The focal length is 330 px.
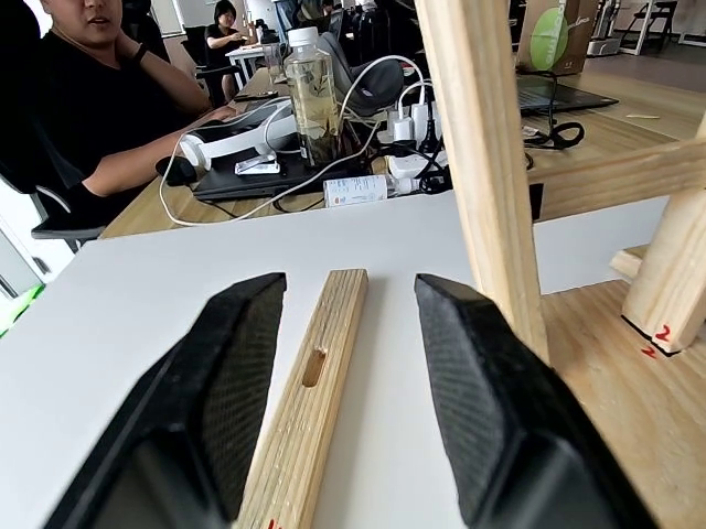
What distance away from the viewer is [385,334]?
282 mm

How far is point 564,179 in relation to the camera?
0.159 metres

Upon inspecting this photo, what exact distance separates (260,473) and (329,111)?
0.480m

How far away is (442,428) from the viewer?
0.257 ft

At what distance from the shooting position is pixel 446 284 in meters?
0.090

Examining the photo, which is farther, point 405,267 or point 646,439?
point 405,267

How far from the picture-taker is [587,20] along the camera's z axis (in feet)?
3.137

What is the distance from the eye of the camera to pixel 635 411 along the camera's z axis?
180 mm

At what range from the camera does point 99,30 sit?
31.77 inches

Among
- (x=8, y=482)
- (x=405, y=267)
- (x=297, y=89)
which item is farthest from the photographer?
(x=297, y=89)

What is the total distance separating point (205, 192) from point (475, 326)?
59.6cm

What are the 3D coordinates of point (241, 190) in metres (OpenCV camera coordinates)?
(-0.185, -0.141, 0.557)

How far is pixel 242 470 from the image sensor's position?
6.9 centimetres

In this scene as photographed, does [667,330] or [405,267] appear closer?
[667,330]

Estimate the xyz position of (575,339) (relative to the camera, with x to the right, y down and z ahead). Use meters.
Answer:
(0.148, 0.043, 0.221)

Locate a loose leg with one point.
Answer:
(313,385)

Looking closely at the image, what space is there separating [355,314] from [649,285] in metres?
0.199

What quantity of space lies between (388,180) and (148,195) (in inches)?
18.43
